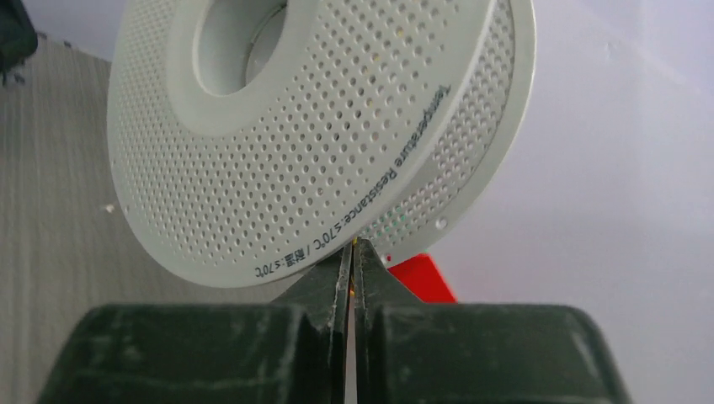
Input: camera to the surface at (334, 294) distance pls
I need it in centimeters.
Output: 9
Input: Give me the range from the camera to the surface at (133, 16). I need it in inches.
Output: 7
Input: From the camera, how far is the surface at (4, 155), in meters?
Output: 0.37
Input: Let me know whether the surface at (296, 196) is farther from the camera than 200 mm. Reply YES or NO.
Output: NO
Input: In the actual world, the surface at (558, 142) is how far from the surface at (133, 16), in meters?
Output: 0.74
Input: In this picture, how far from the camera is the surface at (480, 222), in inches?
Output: 31
